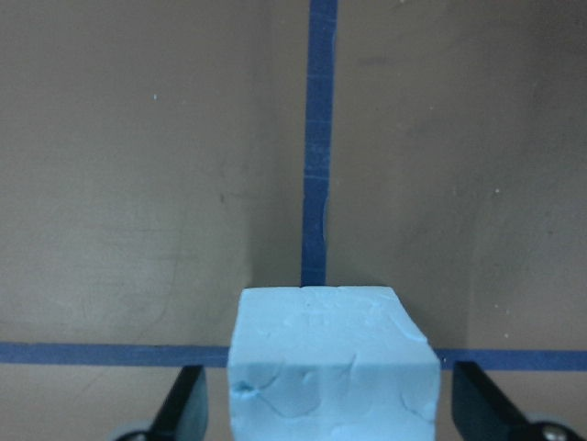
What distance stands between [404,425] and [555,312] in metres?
0.100

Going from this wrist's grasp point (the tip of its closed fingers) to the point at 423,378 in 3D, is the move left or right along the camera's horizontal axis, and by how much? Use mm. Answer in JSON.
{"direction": "right", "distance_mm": 24}

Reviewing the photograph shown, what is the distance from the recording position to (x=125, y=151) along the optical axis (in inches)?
6.37

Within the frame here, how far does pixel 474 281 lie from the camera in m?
0.175

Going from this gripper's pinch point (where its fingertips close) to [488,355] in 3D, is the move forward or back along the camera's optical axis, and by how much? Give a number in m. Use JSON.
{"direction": "forward", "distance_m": 0.023}

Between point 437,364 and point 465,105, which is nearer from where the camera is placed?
point 437,364

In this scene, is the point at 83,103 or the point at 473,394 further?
the point at 83,103

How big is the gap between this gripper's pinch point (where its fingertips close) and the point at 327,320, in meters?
0.027

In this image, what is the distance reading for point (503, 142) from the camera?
16.3cm

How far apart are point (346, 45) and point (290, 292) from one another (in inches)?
3.74

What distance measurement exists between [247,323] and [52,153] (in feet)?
0.323

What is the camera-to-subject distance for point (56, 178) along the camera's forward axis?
0.164m

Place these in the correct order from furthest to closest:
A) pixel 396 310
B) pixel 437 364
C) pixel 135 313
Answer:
pixel 135 313 > pixel 396 310 > pixel 437 364

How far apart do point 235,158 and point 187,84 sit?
0.104ft

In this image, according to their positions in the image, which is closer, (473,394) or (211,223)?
(473,394)

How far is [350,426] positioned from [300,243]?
2.83 inches

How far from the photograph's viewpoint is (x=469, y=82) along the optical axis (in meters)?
0.158

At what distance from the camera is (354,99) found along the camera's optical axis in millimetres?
159

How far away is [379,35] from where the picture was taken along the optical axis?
15.4 centimetres

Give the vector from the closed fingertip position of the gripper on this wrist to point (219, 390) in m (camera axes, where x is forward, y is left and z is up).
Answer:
(0.024, 0.044, -0.015)

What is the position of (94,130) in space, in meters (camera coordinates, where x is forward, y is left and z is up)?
(0.160, 0.076, 0.034)

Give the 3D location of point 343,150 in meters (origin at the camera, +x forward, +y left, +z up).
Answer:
(0.163, -0.018, 0.027)

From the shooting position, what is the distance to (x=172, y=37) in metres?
0.153

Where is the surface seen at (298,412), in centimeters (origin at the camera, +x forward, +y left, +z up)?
(11.9, -0.1, -5.4)

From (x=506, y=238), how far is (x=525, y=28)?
0.079m

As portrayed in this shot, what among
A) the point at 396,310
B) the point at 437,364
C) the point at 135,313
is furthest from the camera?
the point at 135,313

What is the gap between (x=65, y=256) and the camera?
170mm
